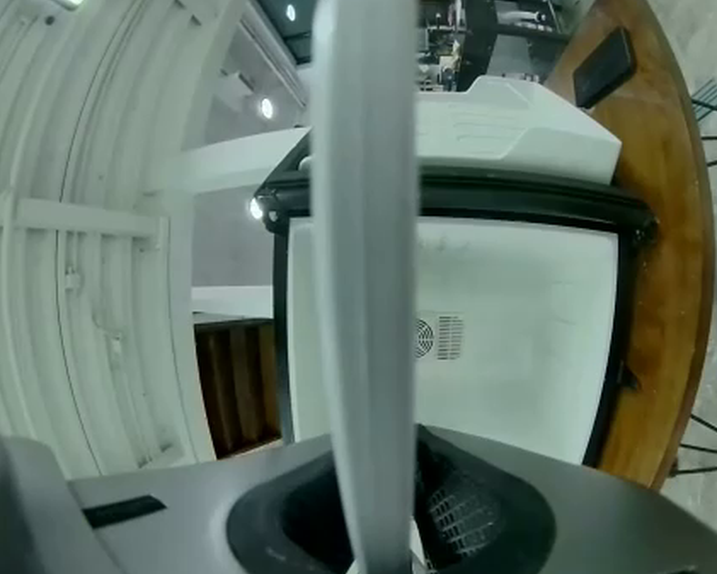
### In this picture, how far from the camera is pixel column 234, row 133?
About 273.9 centimeters.

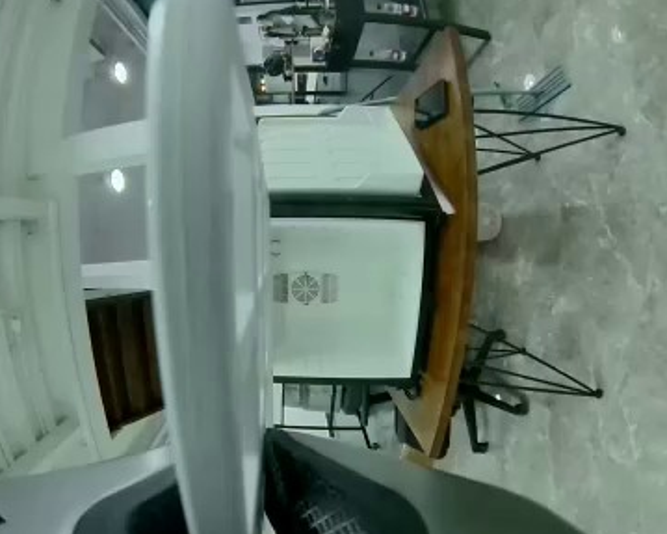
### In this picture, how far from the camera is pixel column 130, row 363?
About 201.9 centimeters.

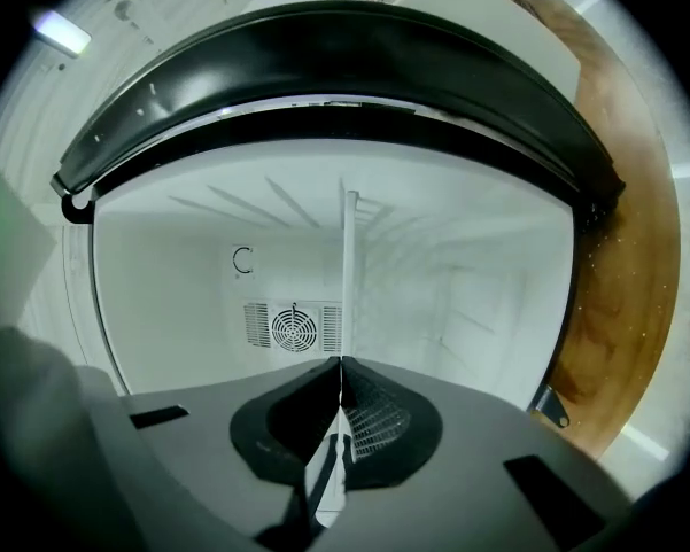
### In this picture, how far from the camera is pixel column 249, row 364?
About 30.2 centimeters.

